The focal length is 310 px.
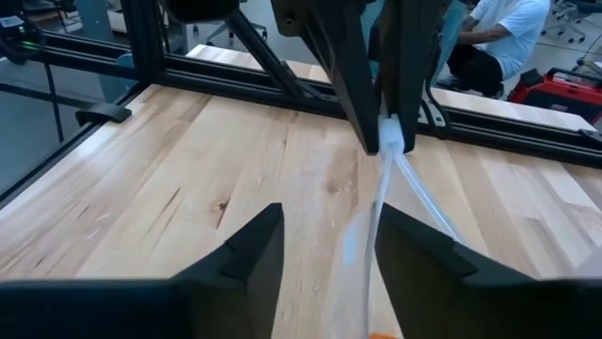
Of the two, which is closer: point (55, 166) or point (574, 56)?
point (55, 166)

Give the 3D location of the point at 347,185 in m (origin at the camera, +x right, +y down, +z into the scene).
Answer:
(0.053, 0.017, 0.348)

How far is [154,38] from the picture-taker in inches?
16.78

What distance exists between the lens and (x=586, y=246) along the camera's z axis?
0.327 m

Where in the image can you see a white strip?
(384, 179)

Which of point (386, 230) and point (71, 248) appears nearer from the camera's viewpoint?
point (386, 230)

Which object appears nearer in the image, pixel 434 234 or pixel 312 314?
pixel 434 234

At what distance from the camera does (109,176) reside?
1.017ft

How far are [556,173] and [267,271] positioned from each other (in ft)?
1.669

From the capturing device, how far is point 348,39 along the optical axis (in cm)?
10.5

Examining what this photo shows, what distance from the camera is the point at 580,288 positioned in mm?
37

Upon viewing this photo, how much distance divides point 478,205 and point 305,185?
0.202m

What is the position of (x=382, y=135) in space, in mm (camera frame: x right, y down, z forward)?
(28, -12, 107)

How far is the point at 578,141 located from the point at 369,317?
48.9 centimetres

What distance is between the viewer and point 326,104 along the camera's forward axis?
0.448 meters

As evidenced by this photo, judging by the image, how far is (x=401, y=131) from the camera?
4.14 inches

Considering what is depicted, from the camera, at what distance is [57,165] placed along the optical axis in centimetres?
31.1

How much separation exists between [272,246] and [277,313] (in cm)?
17.6
